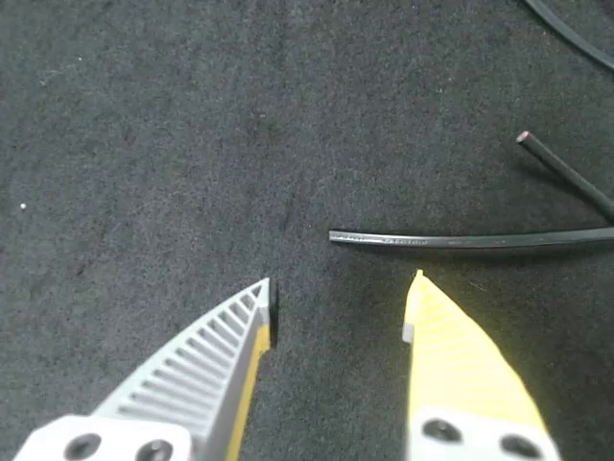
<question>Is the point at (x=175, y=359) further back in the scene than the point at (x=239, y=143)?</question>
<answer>No</answer>
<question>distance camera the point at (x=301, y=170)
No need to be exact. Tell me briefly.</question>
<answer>7 inches.</answer>
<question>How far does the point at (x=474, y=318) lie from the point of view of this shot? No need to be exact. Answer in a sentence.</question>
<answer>The point at (x=474, y=318) sits about 7 inches away.</answer>
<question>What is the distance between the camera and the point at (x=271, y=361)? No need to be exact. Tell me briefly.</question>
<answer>Estimated at 7 inches.</answer>
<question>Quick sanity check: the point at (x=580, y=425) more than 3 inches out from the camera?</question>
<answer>Yes</answer>
